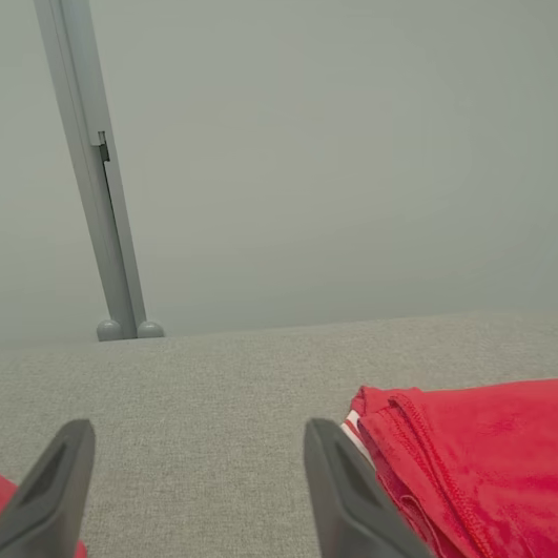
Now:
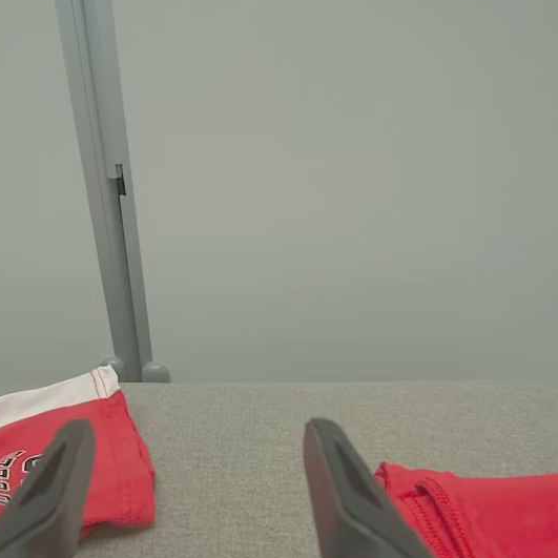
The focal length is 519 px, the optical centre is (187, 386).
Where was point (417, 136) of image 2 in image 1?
[385, 85]
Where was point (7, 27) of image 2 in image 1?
out of view
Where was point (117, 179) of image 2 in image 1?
[100, 146]
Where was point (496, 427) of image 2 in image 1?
[461, 352]
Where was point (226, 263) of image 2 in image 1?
[210, 220]
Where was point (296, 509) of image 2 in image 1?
[290, 430]
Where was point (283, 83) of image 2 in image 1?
[254, 41]
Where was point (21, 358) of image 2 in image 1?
[20, 326]
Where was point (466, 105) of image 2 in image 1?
[429, 53]
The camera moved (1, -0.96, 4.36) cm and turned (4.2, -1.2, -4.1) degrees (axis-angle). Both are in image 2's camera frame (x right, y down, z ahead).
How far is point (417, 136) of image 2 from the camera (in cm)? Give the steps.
In image 1: (385, 85)
Lens distortion: small
Without the rotation = (385, 85) rotated by (-4.2, 1.2, 4.1) degrees = (409, 146)
Shift in y = 146 - 136 = 10 px
Pixels from centre = 146 - 386 = -240 px
Depth = (focal length * move down - pixels from centre * move ahead) / shift = (519 * (-0.96) - (-240) * 4.36) / 10 = (-498.24 - (-1046.4)) / 10 = 548.16 / 10 = 54.8 cm
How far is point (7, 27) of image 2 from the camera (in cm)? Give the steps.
In image 1: out of view, so can't triangulate
Depth by eye ≈ 57.6 cm
